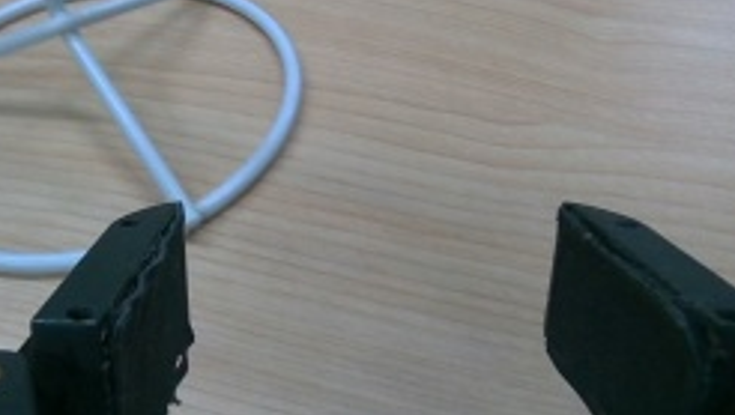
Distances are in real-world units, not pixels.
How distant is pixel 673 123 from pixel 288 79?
0.120 meters

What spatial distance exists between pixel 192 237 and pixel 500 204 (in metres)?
0.086

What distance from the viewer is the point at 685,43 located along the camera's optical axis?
23.1 cm

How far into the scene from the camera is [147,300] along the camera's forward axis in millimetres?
78

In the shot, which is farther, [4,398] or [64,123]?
[64,123]

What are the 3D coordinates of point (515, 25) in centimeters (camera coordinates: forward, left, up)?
(23.7, -5.2, 6.5)

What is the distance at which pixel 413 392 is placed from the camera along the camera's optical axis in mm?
149

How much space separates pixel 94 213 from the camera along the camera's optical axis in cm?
17.9

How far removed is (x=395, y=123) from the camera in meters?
0.204

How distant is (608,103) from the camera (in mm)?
212

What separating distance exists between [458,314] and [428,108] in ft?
0.243

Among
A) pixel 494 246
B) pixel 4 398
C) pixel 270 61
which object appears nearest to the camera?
pixel 4 398

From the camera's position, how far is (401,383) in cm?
15.1

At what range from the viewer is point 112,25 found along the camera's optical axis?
0.771ft

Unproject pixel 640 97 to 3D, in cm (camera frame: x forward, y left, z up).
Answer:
(21.4, -8.6, 3.5)

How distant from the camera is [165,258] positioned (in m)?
0.087

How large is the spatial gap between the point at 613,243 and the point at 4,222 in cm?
16.2

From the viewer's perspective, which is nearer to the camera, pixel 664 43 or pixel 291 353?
pixel 291 353

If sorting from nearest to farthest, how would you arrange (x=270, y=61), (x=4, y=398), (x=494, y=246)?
(x=4, y=398), (x=494, y=246), (x=270, y=61)

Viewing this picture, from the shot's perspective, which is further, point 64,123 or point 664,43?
point 664,43

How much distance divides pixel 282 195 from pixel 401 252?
0.126 feet

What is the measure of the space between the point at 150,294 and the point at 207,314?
0.275ft

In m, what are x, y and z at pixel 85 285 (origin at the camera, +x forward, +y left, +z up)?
(0.073, 0.033, -0.009)
